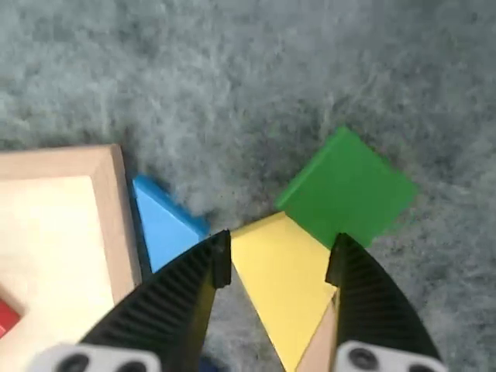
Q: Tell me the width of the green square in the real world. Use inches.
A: ~1.5 in.
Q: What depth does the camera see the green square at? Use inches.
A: ~4.9 in.
